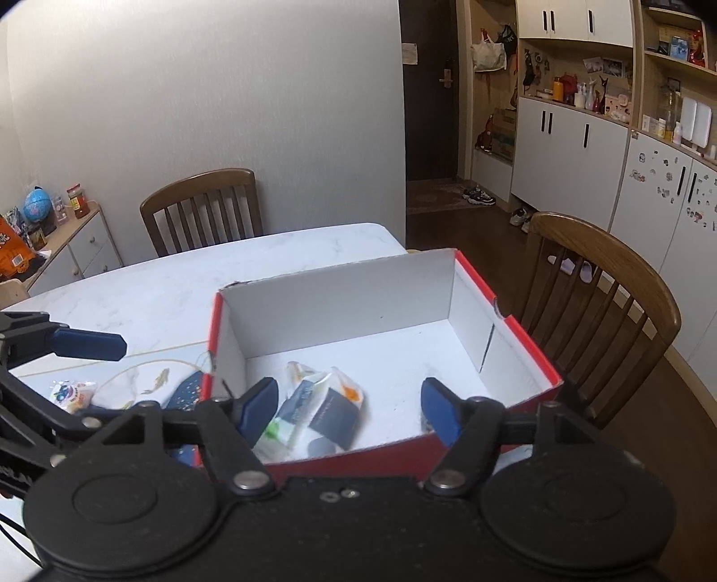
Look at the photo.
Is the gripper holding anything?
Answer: No, it doesn't appear to be holding anything
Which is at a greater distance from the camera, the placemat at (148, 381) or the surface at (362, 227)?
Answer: The surface at (362, 227).
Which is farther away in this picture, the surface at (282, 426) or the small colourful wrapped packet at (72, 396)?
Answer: The small colourful wrapped packet at (72, 396).
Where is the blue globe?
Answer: On the low cabinet at the left
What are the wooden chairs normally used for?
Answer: Sitting on
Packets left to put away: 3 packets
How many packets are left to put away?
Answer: There are 3 packets left to put away.
